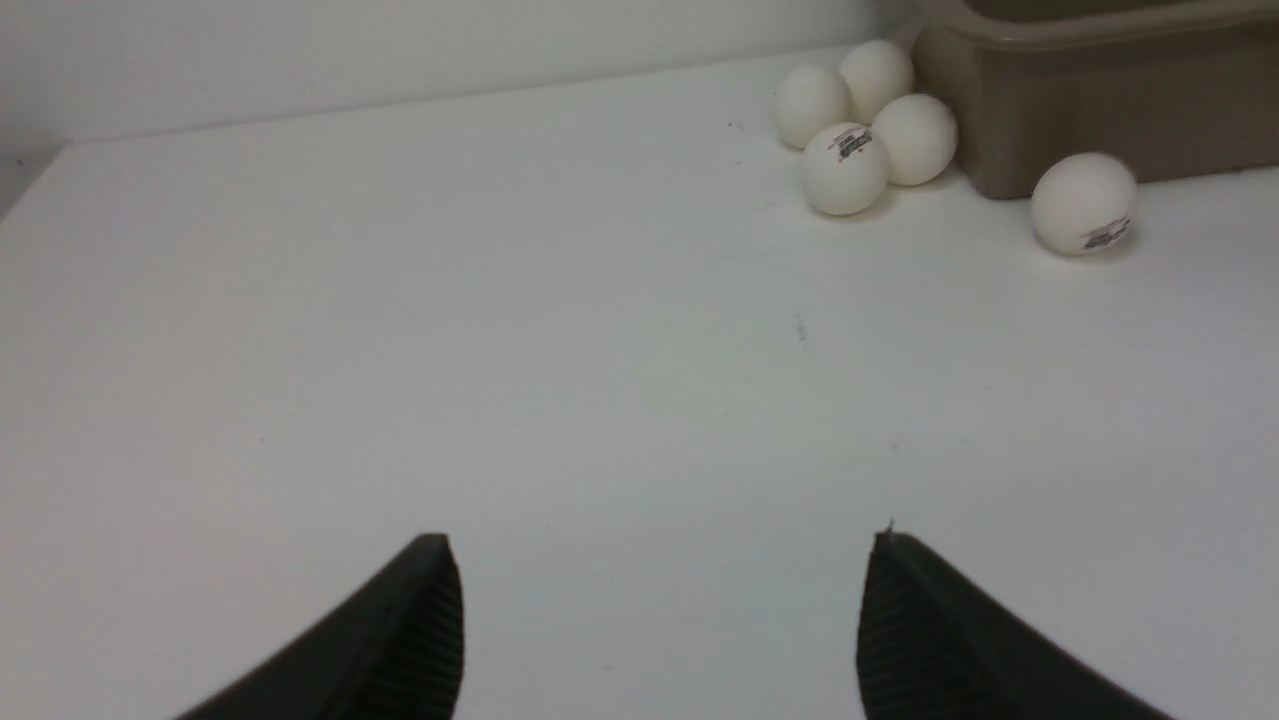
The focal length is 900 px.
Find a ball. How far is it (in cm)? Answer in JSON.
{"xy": [845, 158], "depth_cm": 39.7}
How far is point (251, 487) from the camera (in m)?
0.325
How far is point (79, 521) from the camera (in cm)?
31.8
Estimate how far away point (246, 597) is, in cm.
28.8
